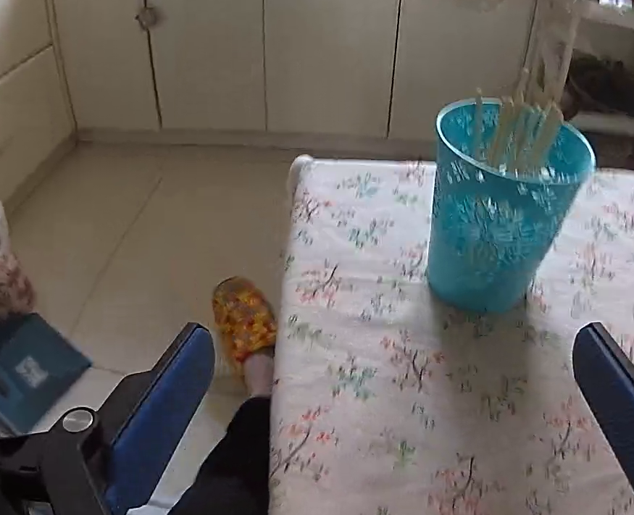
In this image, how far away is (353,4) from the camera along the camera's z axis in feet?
3.425

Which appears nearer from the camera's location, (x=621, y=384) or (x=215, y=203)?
(x=621, y=384)

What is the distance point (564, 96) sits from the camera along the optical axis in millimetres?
938

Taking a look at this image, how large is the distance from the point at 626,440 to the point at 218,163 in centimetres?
138.1

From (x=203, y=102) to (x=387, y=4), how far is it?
0.633 m

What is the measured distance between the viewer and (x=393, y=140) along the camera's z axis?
4.353 feet

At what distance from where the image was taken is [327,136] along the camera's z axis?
134.5cm

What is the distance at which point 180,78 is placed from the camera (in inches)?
49.43

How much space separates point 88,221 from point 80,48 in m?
0.570

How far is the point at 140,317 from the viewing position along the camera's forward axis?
3.061 feet

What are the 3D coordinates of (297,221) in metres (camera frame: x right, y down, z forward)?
(-0.021, -0.039, 0.485)

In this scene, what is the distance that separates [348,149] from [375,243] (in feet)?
3.177

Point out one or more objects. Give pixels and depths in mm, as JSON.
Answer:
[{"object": "floral tablecloth", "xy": [467, 442], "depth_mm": 299}, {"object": "white shelf rack", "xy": [619, 58], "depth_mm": 947}, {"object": "teal plastic cup", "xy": [496, 217], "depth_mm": 305}]

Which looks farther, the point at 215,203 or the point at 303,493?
the point at 215,203

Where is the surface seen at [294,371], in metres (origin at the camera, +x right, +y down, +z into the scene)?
(-0.020, 0.092, 0.351)

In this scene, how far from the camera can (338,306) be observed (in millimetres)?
400

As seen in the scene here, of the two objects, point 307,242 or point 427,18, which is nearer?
point 307,242

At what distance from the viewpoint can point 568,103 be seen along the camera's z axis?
36.25 inches
